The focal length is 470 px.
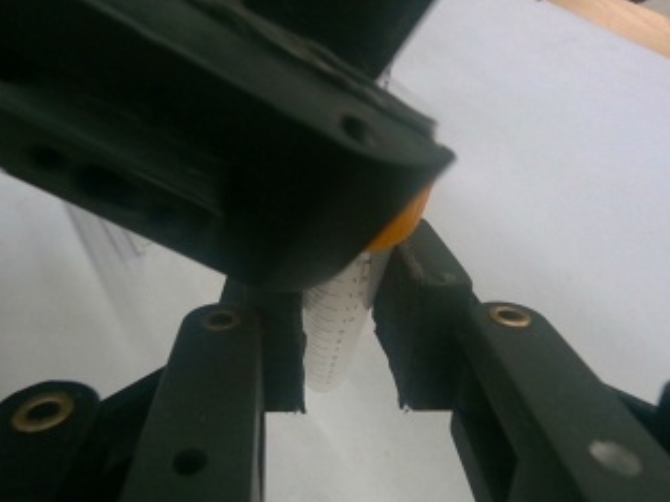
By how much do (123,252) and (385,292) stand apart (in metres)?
0.167

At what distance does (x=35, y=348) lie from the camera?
0.637 ft

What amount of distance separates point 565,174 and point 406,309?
0.722 ft

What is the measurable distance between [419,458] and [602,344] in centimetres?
9.9

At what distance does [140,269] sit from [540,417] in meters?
0.200

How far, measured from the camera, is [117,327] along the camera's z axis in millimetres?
202

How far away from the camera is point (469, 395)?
90 millimetres

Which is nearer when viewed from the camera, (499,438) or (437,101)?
(499,438)

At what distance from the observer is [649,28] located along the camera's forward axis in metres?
0.413

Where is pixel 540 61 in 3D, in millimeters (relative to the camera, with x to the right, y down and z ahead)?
(145, -135, 341)

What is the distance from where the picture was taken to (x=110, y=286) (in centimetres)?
21.4

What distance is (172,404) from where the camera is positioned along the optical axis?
0.211 feet

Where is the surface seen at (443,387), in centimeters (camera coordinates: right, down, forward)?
(2.2, 2.8, 9.7)

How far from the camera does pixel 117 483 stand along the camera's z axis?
0.221ft

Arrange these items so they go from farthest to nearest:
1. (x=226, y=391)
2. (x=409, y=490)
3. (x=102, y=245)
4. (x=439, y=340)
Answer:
(x=102, y=245) → (x=409, y=490) → (x=439, y=340) → (x=226, y=391)

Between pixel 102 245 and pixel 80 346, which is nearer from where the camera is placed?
pixel 80 346

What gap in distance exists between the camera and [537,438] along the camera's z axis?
62mm
